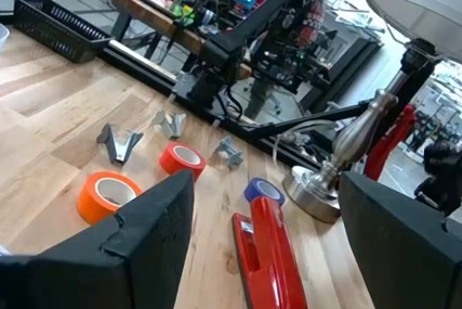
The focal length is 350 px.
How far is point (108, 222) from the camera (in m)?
0.07
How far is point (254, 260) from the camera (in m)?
0.40
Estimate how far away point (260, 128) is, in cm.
79.6
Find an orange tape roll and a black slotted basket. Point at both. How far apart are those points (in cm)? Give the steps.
Orange tape roll: pixel (109, 189), depth ≈ 36.4 cm
Black slotted basket: pixel (44, 21), depth ≈ 60.4 cm
Offset in the image plane ≈ 32.2 cm
Depth offset = 60.4 - 36.4 = 24.0 cm
Total distance = sqrt(offset in the image plane^2 + depth offset^2) = sqrt(32.2^2 + 24.0^2) = 40.2 cm
